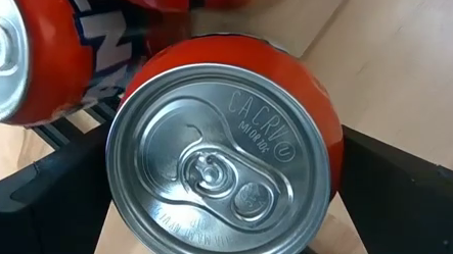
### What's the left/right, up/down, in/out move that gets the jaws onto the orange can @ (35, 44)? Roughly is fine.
Should be 0.06 m left, 0.03 m up and 0.00 m forward.

